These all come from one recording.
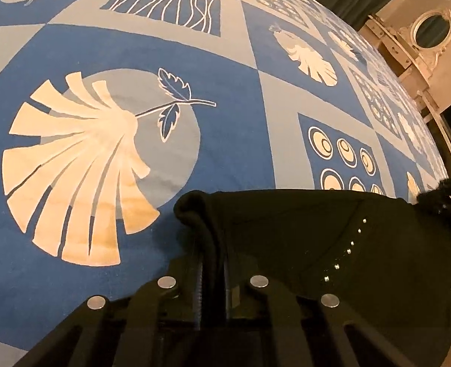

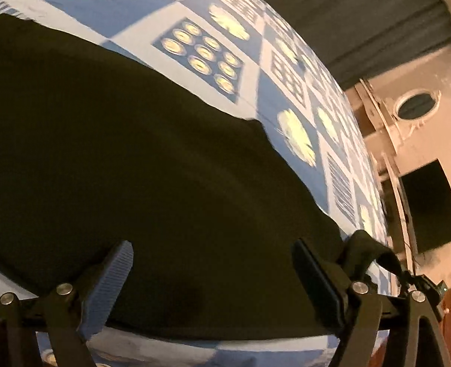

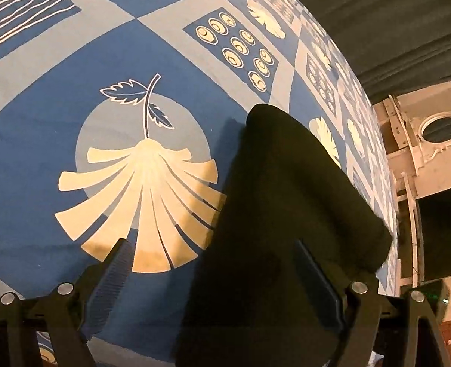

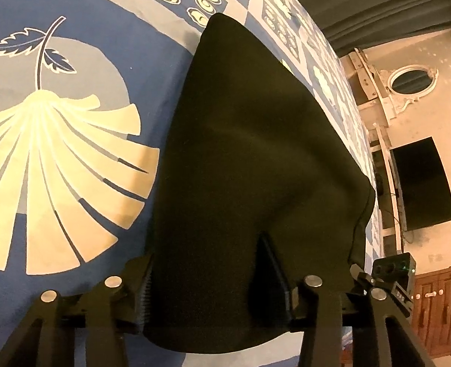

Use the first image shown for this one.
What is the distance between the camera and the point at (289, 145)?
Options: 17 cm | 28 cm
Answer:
17 cm
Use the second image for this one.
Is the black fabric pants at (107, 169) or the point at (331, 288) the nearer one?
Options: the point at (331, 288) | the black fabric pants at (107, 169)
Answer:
the point at (331, 288)
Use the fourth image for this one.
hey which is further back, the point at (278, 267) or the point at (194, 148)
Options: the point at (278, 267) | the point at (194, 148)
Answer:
the point at (194, 148)
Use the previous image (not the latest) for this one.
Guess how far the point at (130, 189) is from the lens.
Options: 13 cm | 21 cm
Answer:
13 cm
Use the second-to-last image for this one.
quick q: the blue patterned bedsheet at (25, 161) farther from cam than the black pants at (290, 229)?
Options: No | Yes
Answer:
No
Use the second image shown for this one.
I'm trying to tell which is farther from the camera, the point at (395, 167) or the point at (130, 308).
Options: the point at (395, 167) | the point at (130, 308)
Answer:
the point at (395, 167)
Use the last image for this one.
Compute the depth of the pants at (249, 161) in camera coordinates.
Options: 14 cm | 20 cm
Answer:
14 cm
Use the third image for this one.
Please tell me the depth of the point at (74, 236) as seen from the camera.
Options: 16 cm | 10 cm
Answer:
10 cm
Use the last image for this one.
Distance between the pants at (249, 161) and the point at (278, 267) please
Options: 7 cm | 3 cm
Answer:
7 cm
